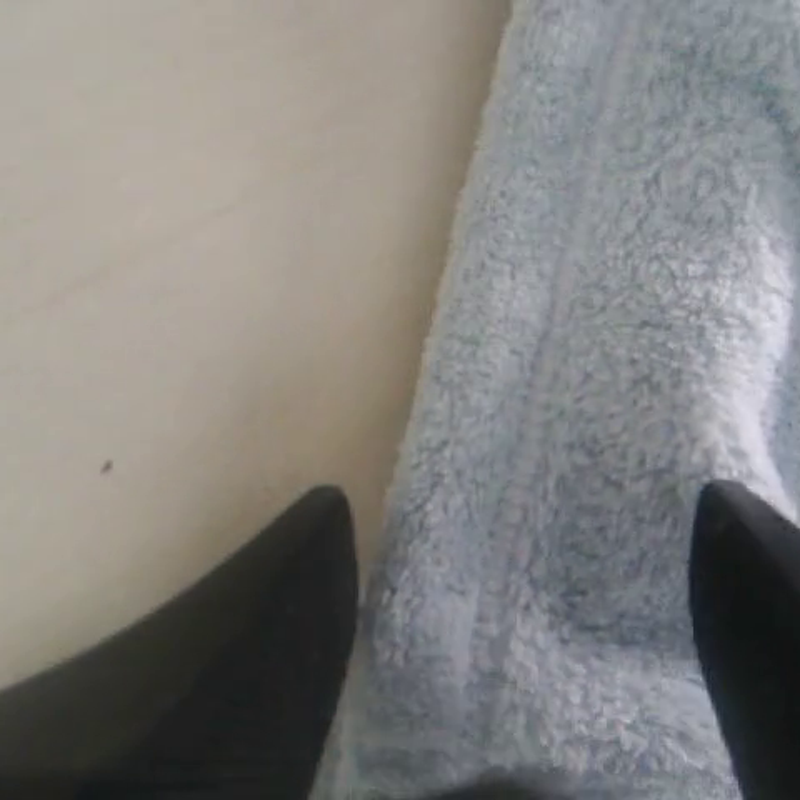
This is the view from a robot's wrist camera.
- fingertips → the towel at pixel column 544, row 334: 43 mm
